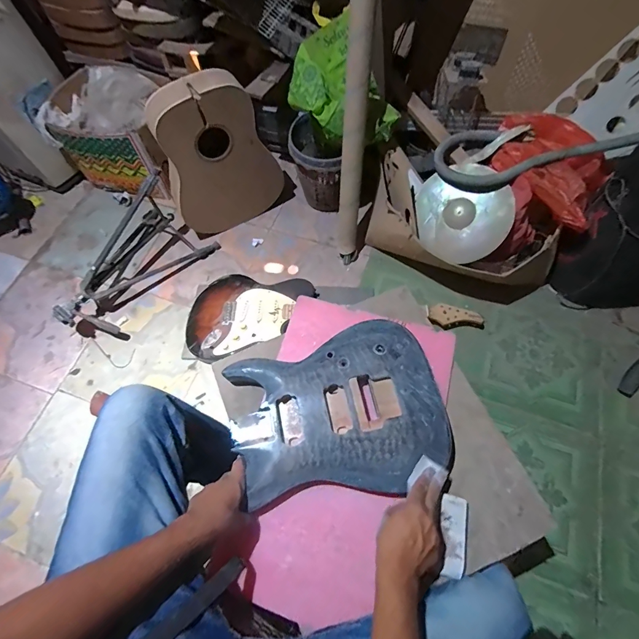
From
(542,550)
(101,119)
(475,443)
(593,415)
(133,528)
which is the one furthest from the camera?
(101,119)

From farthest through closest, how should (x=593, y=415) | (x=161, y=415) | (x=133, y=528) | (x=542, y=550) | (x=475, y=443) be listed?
(x=593, y=415)
(x=542, y=550)
(x=475, y=443)
(x=161, y=415)
(x=133, y=528)

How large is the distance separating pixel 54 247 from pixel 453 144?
151.8 centimetres

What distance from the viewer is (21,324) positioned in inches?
48.93

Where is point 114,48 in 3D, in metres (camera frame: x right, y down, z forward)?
(-0.808, -1.068, 1.418)

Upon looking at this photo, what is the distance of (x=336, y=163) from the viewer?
1153mm

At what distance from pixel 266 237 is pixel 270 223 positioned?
6.7cm

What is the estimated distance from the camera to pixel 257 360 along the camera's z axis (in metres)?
0.686

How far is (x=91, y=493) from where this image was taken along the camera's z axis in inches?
19.47

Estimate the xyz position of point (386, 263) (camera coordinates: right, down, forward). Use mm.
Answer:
(245, -206, 1320)

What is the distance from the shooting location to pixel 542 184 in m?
1.011

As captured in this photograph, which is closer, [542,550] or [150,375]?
[542,550]

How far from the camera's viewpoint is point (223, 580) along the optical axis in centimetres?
50.6

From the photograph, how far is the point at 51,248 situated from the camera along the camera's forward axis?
4.647 ft

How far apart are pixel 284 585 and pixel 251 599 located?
0.055m

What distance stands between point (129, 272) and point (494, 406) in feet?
4.393

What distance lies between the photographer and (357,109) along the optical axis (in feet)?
3.222

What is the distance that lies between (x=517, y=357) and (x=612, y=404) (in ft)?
0.962

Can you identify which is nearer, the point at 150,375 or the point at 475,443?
the point at 475,443

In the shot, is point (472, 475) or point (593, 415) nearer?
point (472, 475)

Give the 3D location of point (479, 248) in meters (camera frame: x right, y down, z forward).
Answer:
(0.479, -0.212, 1.075)

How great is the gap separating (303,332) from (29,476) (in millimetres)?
948

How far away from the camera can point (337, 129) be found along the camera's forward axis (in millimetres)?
1068
